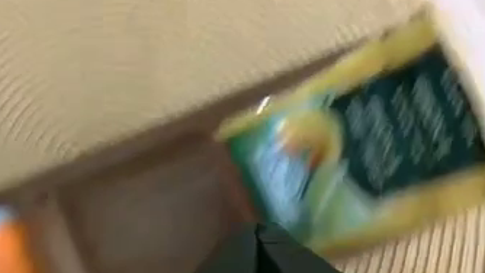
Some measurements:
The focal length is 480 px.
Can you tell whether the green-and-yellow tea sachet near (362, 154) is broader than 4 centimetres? yes
